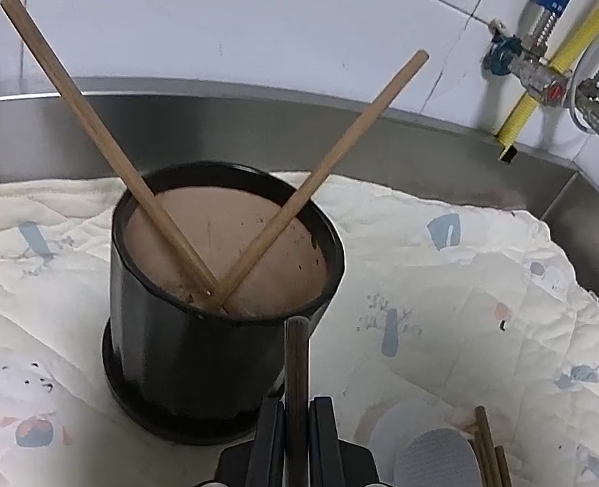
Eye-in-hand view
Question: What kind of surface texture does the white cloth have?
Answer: Quilted, with stitched lines

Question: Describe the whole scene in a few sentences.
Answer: A black pot with a brown interior sits on a quilted white cloth, with two wooden sticks leaning inside it. A gripper at the bottom holds another stick upright, and more sticks lie at the lower right beside a pale rounded object. Behind the cloth are a metal rim, a white tiled wall, and a valve with a yellow pipe.

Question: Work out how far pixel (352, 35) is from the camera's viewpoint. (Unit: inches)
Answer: 11.7 inches

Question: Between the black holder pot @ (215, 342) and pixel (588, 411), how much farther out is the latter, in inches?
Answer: 6.6 inches

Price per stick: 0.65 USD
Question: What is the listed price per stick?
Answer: 0.65 USD

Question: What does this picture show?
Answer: A gripper holds a wooden stick in front of a black pot that already has two sticks in it, all on a patterned white cloth.

